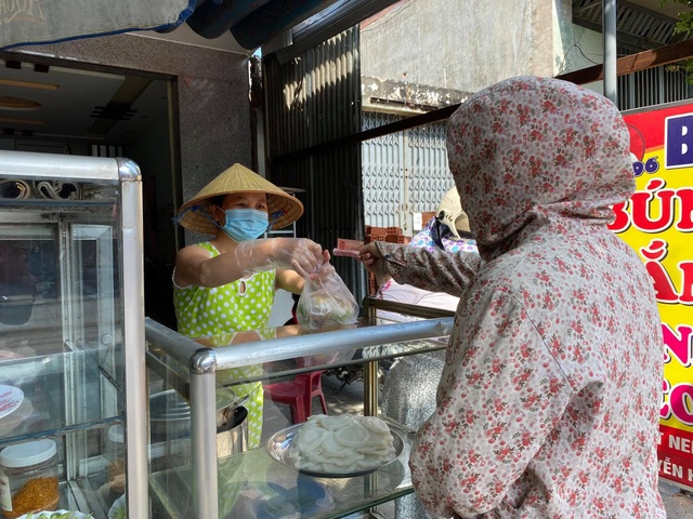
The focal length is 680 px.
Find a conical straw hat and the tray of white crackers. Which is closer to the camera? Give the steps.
Conical straw hat: pixel (237, 184), depth ≈ 247.8 cm
Tray of white crackers: pixel (337, 446), depth ≈ 185.2 cm
Comparison: 185.2 < 247.8
Answer: tray of white crackers
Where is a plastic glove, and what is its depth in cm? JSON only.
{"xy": [280, 255], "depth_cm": 190.8}
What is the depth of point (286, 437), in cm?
192.2
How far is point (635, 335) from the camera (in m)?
1.48
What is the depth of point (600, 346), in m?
1.39
